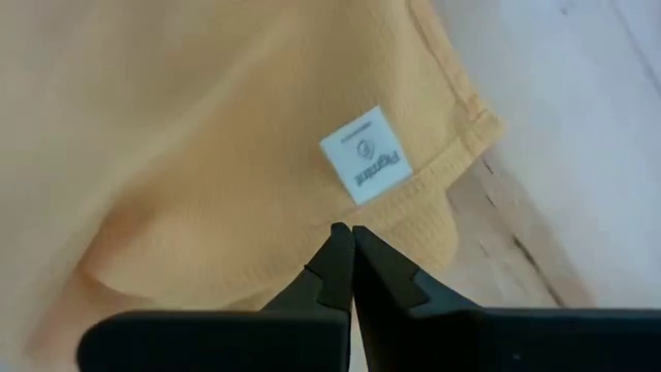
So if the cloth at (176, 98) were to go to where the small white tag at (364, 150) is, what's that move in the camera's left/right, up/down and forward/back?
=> Right: 3.3 inches, down: 0.9 inches, forward: 0.1 inches
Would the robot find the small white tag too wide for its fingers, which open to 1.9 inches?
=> No
